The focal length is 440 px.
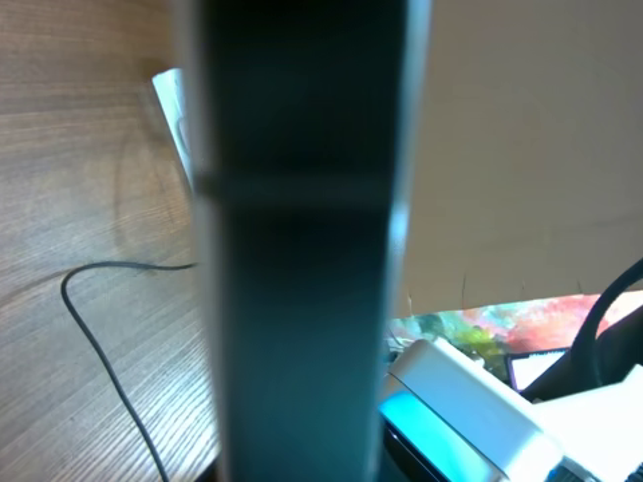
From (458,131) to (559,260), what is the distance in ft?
1.015

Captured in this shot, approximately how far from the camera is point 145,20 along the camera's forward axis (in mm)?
515

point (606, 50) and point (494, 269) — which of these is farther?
point (494, 269)

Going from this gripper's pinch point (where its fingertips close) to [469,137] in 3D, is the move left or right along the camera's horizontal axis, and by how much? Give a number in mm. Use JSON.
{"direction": "right", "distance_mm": 275}

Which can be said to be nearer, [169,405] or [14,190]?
[14,190]

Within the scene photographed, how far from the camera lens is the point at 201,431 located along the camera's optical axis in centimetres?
7.0

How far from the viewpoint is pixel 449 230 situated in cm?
87.2

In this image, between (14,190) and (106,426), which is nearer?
(14,190)

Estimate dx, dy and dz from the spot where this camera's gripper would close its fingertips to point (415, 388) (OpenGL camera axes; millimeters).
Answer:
(26, 0, -6)

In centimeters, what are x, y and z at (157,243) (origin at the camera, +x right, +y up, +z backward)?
(-18.0, -0.2, -47.2)

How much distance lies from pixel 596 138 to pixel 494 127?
0.164 meters

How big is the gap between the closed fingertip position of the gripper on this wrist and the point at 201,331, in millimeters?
443

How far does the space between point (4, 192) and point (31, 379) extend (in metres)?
0.150

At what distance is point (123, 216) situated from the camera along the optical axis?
437 mm

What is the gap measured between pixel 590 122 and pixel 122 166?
0.733 metres

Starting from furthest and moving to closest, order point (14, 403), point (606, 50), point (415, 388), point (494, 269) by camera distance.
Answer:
point (494, 269), point (606, 50), point (14, 403), point (415, 388)

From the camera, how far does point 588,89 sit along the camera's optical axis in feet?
2.389

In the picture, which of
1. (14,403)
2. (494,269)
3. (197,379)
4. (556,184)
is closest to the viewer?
(14,403)

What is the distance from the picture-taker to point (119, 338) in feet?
1.337

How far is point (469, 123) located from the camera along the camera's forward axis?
800 mm

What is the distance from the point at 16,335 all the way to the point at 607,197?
874mm

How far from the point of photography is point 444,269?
90.2 centimetres

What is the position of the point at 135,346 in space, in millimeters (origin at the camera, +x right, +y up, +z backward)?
(-184, -104, -423)

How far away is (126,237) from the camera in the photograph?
17.16 inches

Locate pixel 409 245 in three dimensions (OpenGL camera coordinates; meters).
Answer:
(0.181, -0.010, -0.907)

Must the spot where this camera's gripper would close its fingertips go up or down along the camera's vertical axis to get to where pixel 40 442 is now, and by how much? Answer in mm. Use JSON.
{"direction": "down", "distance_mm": 122}
